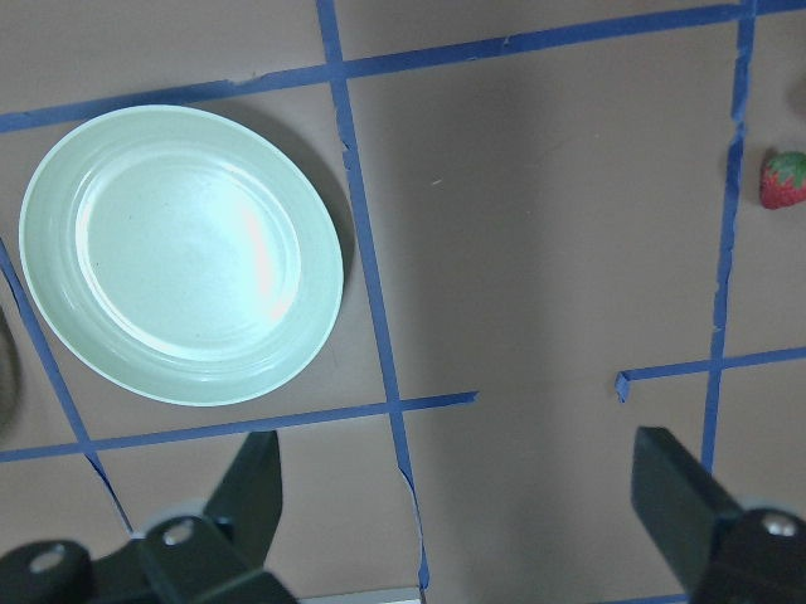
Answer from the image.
Can you estimate how wide the plate at pixel (180, 251) actually is?
=> I'd say 7.7 in.
